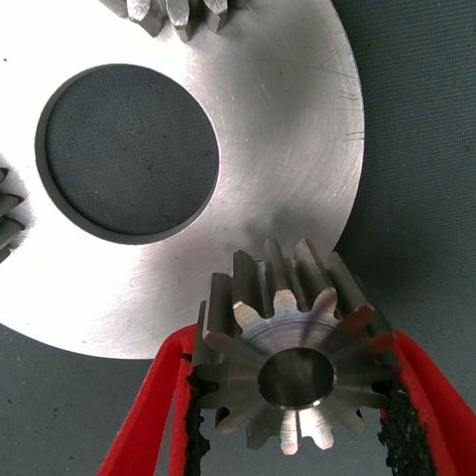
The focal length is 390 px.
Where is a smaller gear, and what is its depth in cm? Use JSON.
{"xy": [295, 372], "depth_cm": 8.0}
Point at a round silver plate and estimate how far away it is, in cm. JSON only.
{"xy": [273, 149], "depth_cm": 11.3}
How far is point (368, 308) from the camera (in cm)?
7.3
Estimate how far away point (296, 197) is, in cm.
11.8
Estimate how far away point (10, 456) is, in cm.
15.2
